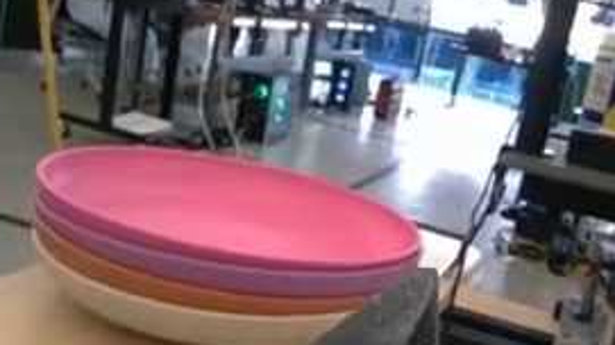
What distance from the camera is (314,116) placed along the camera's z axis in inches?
222.30

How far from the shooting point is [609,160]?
1.042 m

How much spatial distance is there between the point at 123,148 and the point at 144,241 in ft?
0.482

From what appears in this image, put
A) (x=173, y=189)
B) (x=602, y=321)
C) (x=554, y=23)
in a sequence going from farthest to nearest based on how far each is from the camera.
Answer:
1. (x=554, y=23)
2. (x=602, y=321)
3. (x=173, y=189)

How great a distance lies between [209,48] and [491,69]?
1956 millimetres

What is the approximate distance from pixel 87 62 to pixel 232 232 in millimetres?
5382

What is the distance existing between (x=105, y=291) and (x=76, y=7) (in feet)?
17.576

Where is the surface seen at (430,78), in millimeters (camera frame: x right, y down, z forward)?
(908, -694, 5377)

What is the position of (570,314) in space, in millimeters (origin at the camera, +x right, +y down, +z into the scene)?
(303, 165, 808)

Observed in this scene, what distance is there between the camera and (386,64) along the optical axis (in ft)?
17.806

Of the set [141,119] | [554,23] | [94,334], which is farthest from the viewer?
[141,119]

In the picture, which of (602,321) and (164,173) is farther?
(602,321)

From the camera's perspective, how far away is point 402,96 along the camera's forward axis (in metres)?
5.441

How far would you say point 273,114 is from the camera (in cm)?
527.3

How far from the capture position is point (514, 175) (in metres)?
1.079

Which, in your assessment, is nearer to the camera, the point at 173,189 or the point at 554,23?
the point at 173,189

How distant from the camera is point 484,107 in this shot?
5329mm

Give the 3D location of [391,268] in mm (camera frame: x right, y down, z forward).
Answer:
(41, 47, 356)

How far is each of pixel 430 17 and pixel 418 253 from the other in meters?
5.115

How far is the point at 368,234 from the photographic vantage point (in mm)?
425

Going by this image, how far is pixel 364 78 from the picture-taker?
5.524 meters

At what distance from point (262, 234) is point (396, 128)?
5211mm

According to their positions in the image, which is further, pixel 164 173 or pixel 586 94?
pixel 586 94
